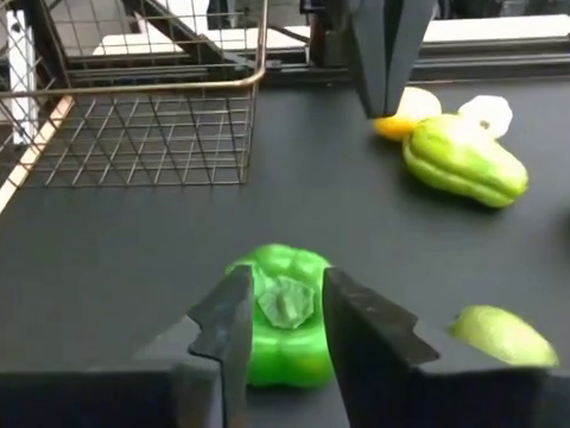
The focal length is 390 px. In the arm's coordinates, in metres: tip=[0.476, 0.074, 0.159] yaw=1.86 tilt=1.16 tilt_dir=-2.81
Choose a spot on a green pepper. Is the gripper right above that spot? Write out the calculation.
Green pepper: at (291, 363)
Spot straight below the gripper: below the picture
Error right in the picture ≈ -0.003 m
Error up in the picture ≈ 0.020 m
Picture right, in the arm's axes = (cos(yaw), sin(yaw)) = (cos(1.86), sin(1.86)) = (-0.285, 0.958)
Picture up, in the arm's axes = (-sin(yaw), cos(yaw)) = (-0.958, -0.285)
Move = error right * picture right + error up * picture up = -0.003 * (-0.285, 0.958) + 0.020 * (-0.958, -0.285) = (-0.018, -0.009) m
Target = tip + move = (0.476, 0.074) + (-0.018, -0.009) = (0.458, 0.065) m
Length of the move = sqrt((-0.018)^2 + (-0.009)^2) = 0.02012 m
Lined up (within 0.02 m)? 0.02012 >= 0.02, so no
